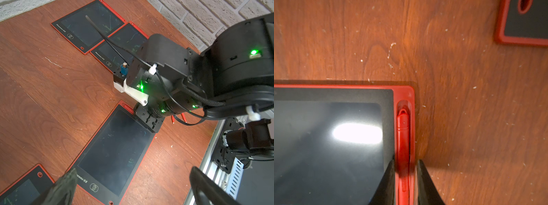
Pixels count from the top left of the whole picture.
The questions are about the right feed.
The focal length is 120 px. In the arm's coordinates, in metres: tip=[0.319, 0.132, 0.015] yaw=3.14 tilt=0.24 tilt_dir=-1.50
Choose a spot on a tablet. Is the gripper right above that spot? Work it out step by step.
Tablet: pixel (300, 93)
Spot straight below the gripper: (408, 168)
Gap right in the image ≈ -0.081 m
Gap up in the image ≈ 0.057 m
Image right, in the arm's axes = (cos(yaw), sin(yaw)) = (cos(3.14), sin(3.14)) = (-1.000, 0.002)
Image up, in the arm's axes = (-sin(yaw), cos(yaw)) = (-0.002, -1.000)
Move = gap right · image right + gap up · image up = -0.081 · (-1.000, 0.002) + 0.057 · (-0.002, -1.000) = (0.081, -0.057) m
Goal = tip + move = (0.319, 0.132) + (0.081, -0.057) = (0.400, 0.075) m
Length of the move = √(0.081² + (-0.057)²) = 0.099 m
Lined up (within 0.02 m)? 0.099 ≥ 0.02, so no
